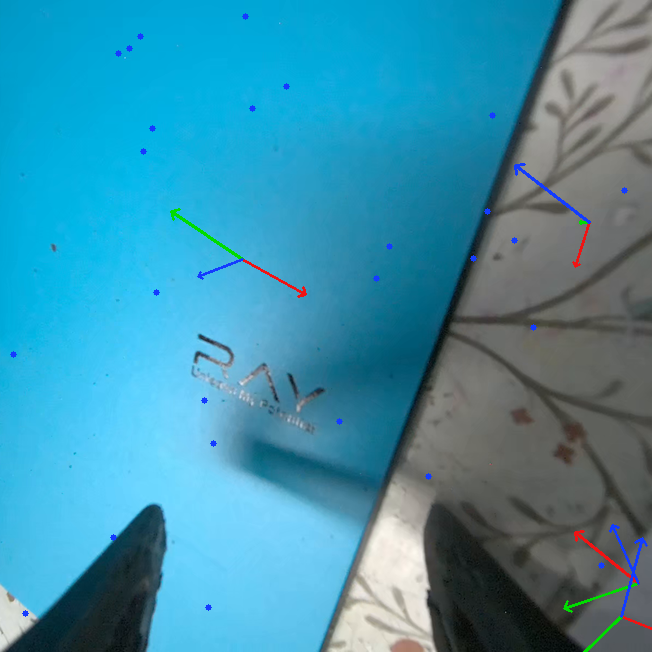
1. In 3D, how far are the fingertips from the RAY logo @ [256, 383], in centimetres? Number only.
3.6
